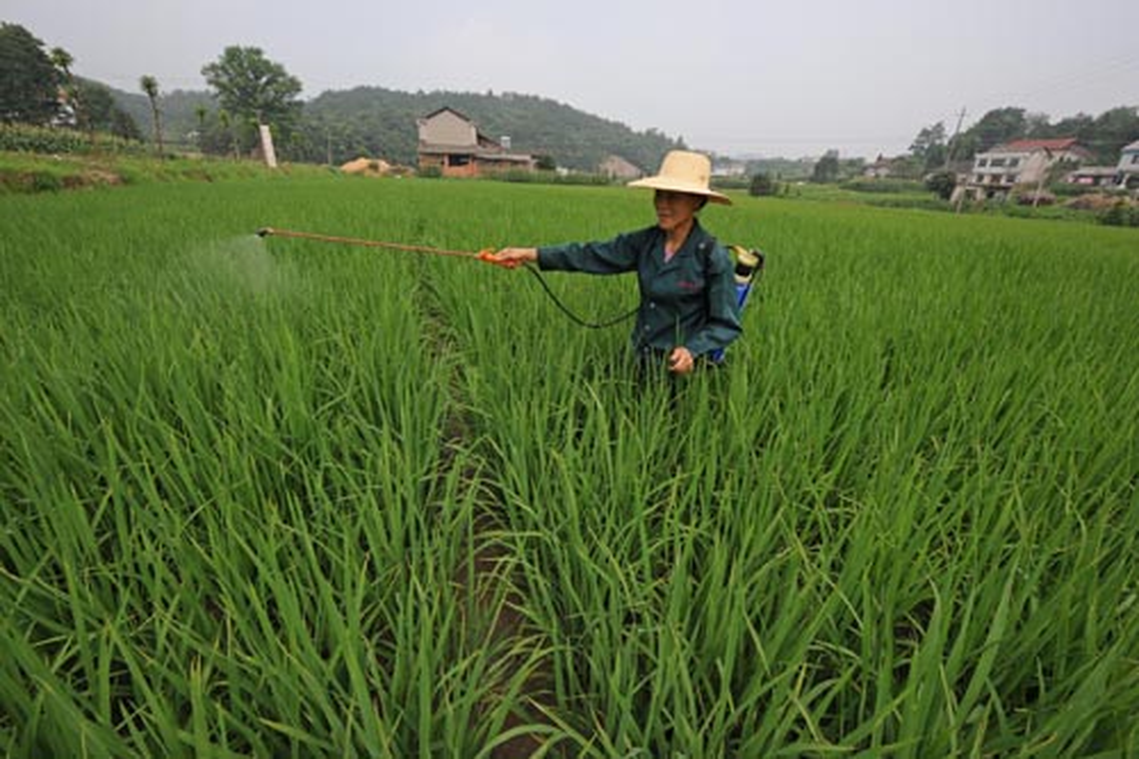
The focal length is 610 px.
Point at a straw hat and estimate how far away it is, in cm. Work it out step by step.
Pixel: (684, 176)
Endpoints: (629, 183), (730, 199)
Size in the image = √((730 − 629)² + (199 − 183)²) = 102 px
Physical size ≈ 36.6 cm
Depth = focal length × physical size ÷ size in the image = 610 × 36.6 ÷ 102 = 218.9 cm
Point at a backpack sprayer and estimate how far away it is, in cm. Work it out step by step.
Pixel: (736, 254)
Endpoints: (258, 235), (750, 290)
Size in the image = √((750 − 258)² + (290 − 235)²) = 495 px
Physical size ≈ 188.8 cm
Depth = focal length × physical size ÷ size in the image = 610 × 188.8 ÷ 495 = 232.7 cm
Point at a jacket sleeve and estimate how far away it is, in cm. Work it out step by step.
Pixel: (593, 256)
Endpoints: (538, 260), (641, 247)
Size in the image = √((641 − 538)² + (260 − 247)²) = 104 px
Physical size ≈ 39.5 cm
Depth = focal length × physical size ÷ size in the image = 610 × 39.5 ÷ 104 = 231.7 cm
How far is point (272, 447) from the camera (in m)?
2.077
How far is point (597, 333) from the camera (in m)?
2.461
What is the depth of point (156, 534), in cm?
199.3
